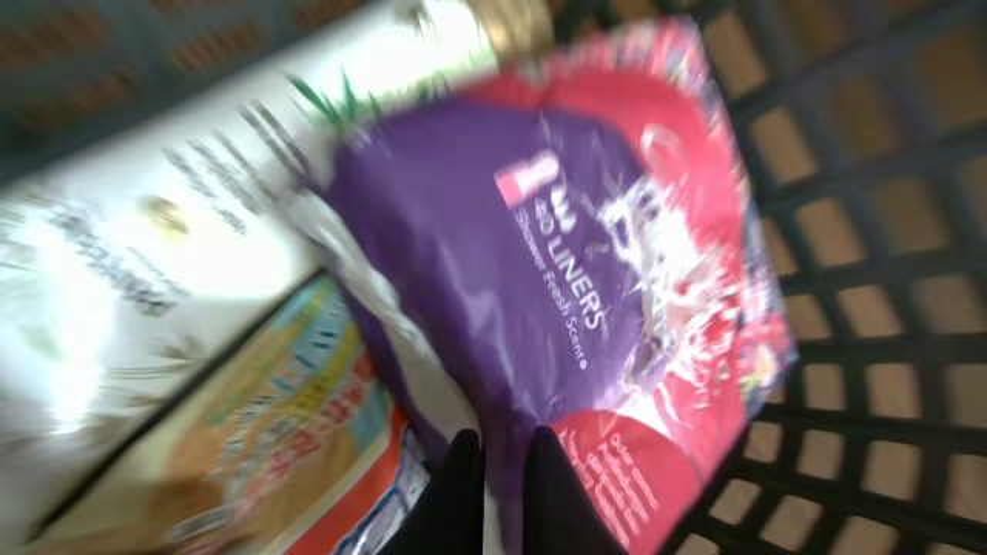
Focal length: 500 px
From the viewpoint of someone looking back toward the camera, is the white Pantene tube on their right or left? right
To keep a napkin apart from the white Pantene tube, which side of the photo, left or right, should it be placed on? right
